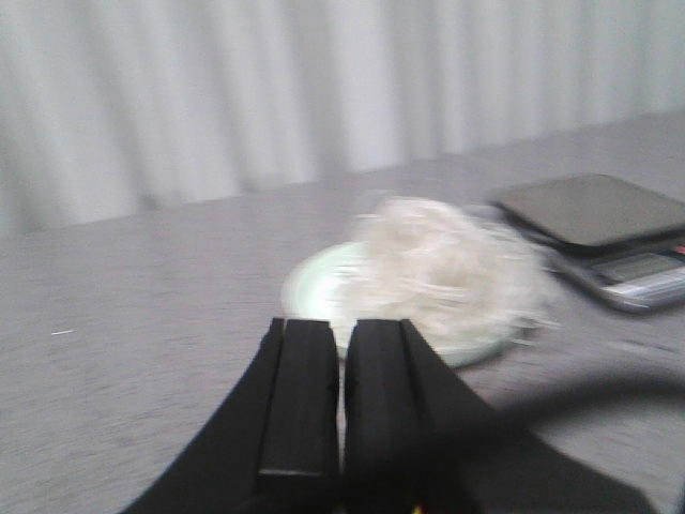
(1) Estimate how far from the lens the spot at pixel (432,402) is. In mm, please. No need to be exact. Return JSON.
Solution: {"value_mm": 80}
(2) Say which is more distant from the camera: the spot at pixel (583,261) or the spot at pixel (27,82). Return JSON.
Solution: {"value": "spot at pixel (27,82)"}
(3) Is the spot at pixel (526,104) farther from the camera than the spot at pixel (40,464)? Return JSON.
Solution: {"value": true}
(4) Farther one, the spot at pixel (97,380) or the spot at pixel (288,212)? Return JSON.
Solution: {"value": "spot at pixel (288,212)"}
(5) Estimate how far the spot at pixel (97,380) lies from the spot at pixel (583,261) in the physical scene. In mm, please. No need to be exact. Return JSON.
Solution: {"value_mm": 369}
